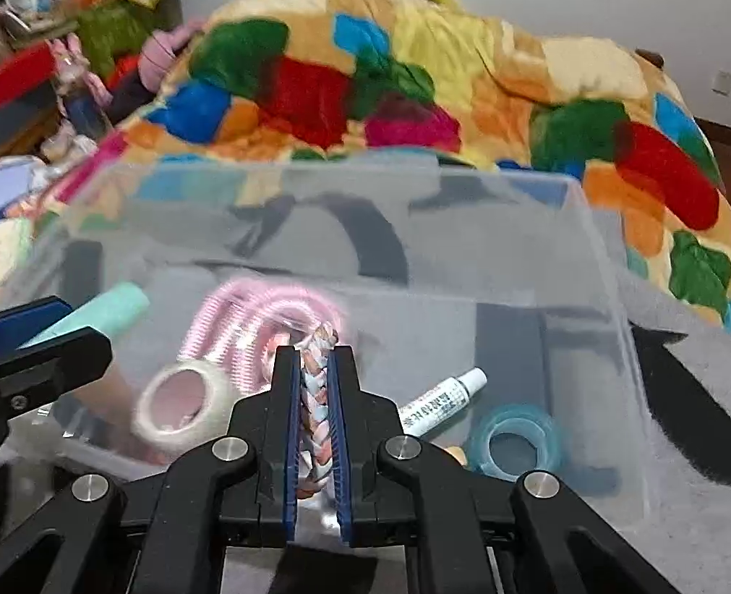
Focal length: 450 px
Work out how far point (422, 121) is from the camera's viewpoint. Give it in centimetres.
59.6 centimetres.

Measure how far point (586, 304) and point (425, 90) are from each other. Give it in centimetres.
56.4 centimetres.

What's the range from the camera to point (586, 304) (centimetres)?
16.7 centimetres.

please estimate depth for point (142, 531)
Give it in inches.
2.4 inches.

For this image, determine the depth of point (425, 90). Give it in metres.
0.633 metres.

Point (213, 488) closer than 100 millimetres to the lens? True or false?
True.

